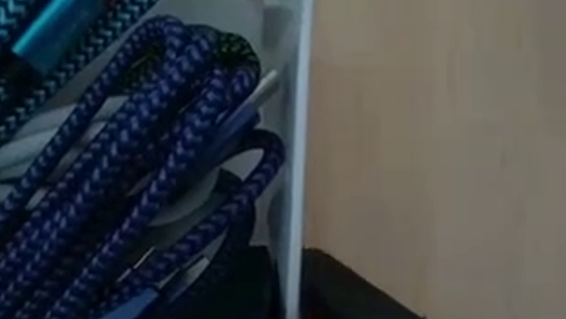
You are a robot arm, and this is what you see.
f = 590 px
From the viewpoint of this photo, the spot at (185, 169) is 94mm away.
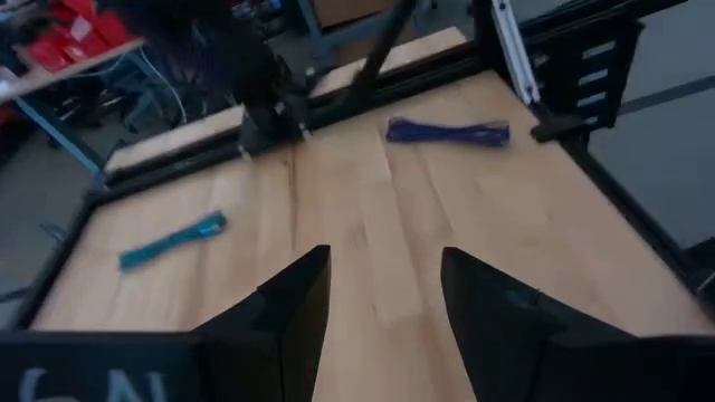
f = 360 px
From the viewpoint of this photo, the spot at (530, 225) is 365mm away.
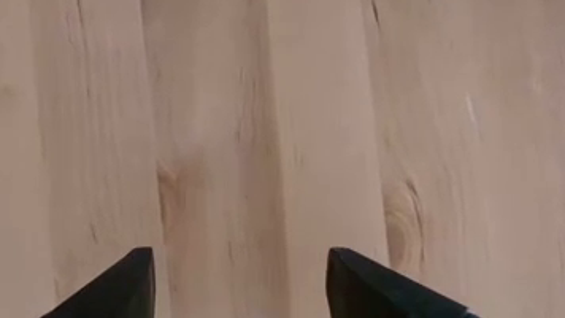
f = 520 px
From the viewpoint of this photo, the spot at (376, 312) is 86mm away.
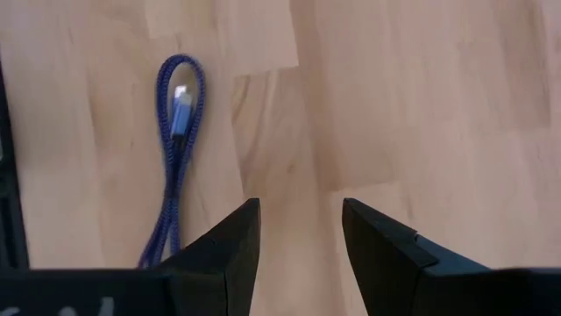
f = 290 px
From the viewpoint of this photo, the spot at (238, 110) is 176mm away.
